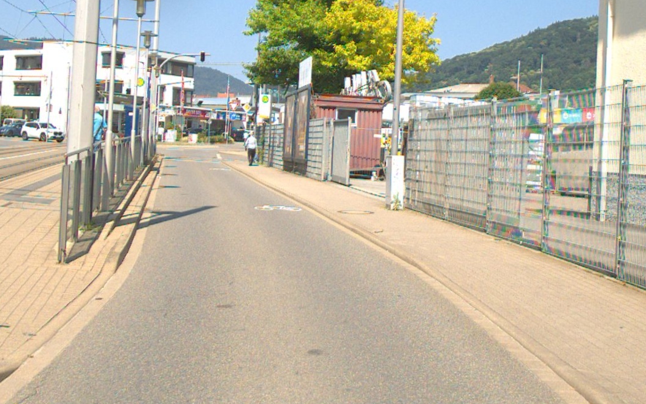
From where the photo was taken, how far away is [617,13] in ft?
65.0

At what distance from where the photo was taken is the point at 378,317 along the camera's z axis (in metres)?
8.55

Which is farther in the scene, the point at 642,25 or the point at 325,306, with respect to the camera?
the point at 642,25

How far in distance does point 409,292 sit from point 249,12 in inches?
1749

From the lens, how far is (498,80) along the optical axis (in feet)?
212

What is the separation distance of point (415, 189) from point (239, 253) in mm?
8729

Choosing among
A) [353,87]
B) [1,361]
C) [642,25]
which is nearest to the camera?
[1,361]

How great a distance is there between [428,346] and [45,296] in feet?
11.7

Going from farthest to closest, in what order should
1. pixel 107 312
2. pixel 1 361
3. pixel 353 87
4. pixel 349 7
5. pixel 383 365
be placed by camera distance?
pixel 349 7, pixel 353 87, pixel 107 312, pixel 383 365, pixel 1 361

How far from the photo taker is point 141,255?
12.2 m

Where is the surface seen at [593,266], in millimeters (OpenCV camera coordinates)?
(3236, 730, 11920)

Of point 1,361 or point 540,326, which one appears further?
point 540,326

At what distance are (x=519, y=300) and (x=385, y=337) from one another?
2344mm

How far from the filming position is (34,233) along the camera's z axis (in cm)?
1244

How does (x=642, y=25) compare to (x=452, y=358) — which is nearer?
(x=452, y=358)

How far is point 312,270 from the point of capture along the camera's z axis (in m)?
11.3

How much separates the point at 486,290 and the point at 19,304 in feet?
15.0

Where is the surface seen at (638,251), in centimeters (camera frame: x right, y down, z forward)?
(334, 49, 1052)

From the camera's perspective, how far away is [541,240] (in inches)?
542

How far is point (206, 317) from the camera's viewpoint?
8310 mm

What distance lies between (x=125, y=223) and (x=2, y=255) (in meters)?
4.33

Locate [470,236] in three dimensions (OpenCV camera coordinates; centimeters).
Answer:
(226, 51, 1523)

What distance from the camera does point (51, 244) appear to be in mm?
11580
